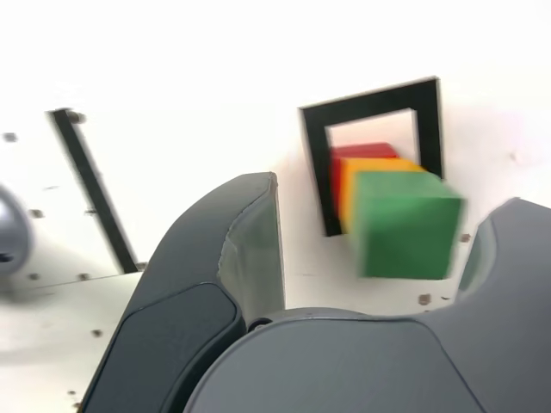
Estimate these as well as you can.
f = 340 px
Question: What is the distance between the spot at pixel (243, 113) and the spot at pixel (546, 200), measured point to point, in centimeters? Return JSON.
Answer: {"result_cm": 24.0}

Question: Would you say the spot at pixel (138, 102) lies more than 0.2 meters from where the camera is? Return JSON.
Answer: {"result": true}

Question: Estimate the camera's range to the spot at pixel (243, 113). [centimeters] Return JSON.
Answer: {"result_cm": 24.8}

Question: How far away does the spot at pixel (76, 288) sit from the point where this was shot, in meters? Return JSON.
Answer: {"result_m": 0.321}

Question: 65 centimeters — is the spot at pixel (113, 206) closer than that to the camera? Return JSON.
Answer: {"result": true}

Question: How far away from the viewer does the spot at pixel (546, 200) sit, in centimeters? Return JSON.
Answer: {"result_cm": 25.5}

